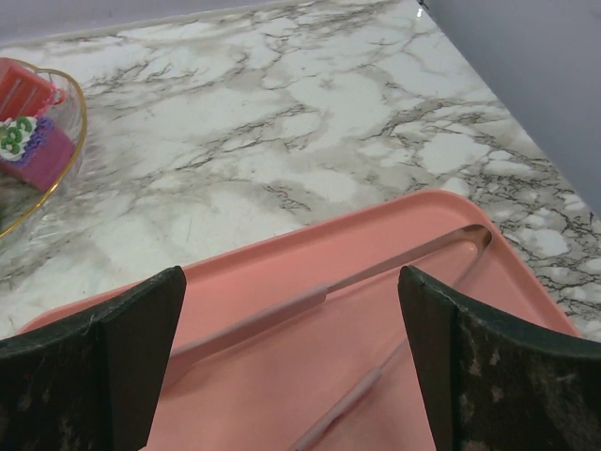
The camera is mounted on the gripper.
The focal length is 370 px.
pixel 349,201 z distance from camera:
27.0 centimetres.
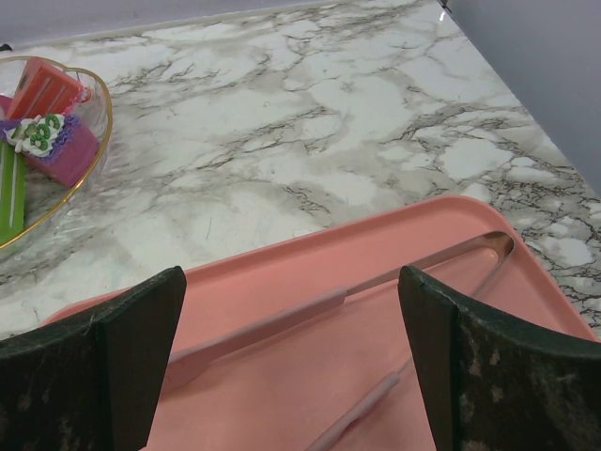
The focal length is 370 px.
pixel 151,295 z distance from camera:
11.9 centimetres.
